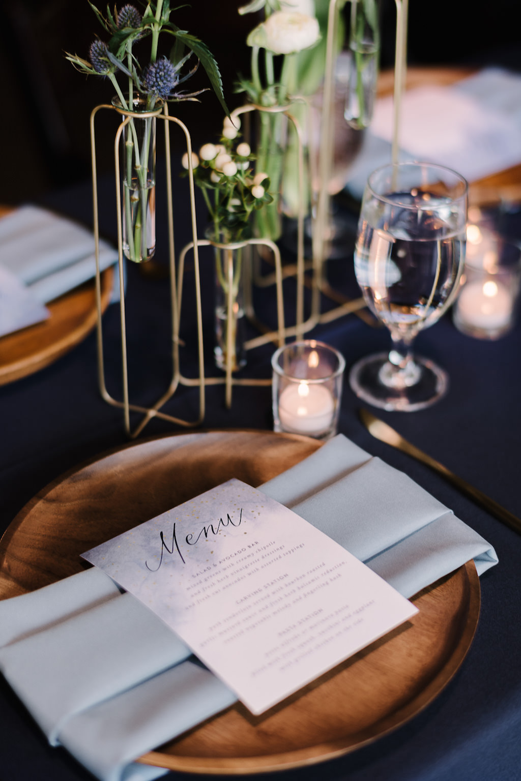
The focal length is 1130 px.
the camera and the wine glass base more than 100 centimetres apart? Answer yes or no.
No.
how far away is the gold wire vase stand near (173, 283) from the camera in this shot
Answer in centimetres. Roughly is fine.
About 74 centimetres from the camera.
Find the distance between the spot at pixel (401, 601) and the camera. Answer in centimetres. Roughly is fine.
Estimated at 58 centimetres.
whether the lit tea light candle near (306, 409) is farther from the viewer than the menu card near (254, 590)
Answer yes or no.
Yes.
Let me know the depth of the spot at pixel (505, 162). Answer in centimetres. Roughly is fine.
It's about 101 centimetres away.
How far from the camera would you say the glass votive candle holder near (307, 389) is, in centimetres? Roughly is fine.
It's 71 centimetres away.
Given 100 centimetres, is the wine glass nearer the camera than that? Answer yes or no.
Yes.
